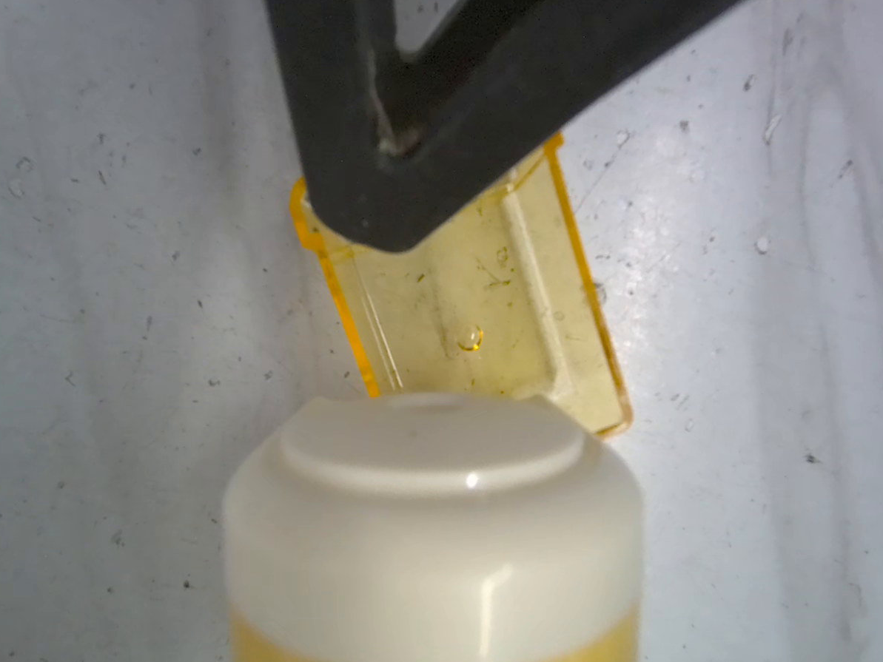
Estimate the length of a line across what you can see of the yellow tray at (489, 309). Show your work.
Real size ≈ 5.9 cm
Edge pixels: (347, 335), (590, 273)
Size in the image = √((590 - 347)² + (335 - 273)²) = 251 px
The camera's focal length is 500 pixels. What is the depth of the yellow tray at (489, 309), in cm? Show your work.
Distance = focal length × real size / size in the image = 500 × 5.9 / 251 = 11.8 cm
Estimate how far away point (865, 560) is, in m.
0.130
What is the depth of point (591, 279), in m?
0.120
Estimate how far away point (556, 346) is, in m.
0.120
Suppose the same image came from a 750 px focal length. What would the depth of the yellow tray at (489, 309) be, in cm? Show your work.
Distance = focal length × real size / size in the image = 750 × 5.9 / 251 = 17.6 cm
